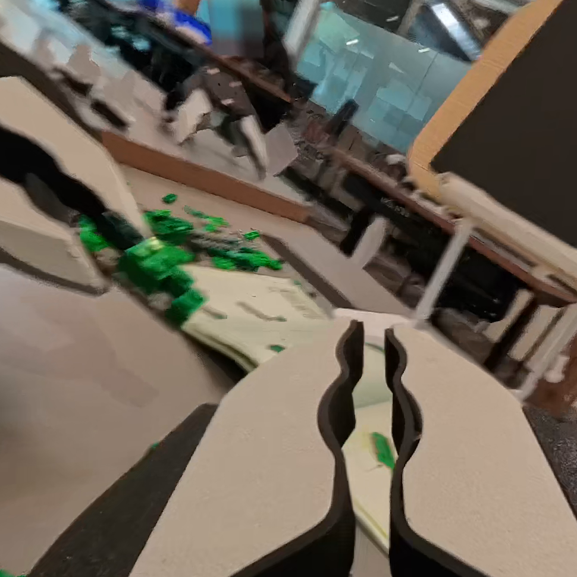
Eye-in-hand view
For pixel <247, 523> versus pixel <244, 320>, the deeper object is pixel <244, 320>.
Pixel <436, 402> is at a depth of 90 mm.
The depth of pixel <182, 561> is 64 mm.
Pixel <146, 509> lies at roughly 74 mm from the camera.
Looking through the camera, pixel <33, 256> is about 190 mm away.
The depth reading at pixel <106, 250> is 204 mm.
